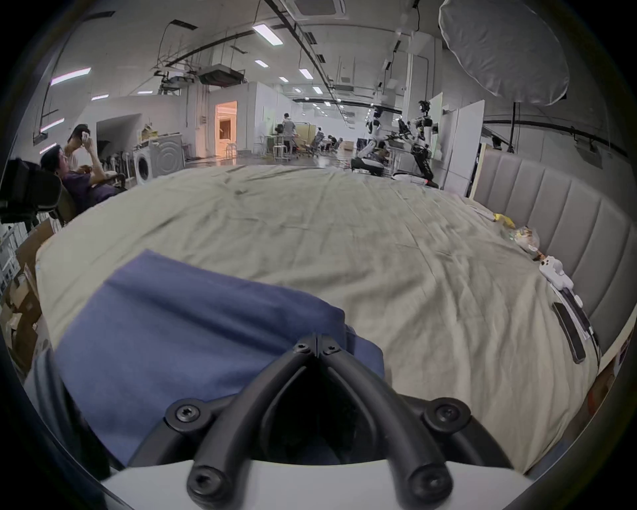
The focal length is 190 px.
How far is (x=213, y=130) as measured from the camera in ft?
17.911

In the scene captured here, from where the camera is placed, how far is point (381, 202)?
50.9 cm

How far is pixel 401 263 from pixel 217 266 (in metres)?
0.254

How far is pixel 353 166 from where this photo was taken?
362.2 cm

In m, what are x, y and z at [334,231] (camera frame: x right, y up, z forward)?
(0.027, 0.041, 0.322)

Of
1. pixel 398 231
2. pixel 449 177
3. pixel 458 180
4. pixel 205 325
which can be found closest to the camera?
pixel 205 325

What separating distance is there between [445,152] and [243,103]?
22.021ft

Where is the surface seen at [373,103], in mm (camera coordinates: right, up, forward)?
(2007, 5592, 5259)

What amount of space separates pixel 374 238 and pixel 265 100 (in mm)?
7846

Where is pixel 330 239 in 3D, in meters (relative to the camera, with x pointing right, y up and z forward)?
(0.018, 0.026, 0.300)

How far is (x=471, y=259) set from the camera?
29.5cm

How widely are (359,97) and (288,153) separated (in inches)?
142.50

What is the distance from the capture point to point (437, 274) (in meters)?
0.246

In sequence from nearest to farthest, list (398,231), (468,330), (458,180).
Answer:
1. (468,330)
2. (398,231)
3. (458,180)

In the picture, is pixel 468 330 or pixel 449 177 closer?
pixel 468 330

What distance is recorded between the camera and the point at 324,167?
14.681 ft

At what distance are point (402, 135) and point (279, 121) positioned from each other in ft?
18.353

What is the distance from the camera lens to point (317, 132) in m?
5.706

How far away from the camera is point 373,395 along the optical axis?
2.04 inches

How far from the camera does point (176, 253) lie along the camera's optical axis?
0.227 m

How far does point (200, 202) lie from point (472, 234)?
727mm

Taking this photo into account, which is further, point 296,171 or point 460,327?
point 296,171

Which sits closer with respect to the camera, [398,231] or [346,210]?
[398,231]
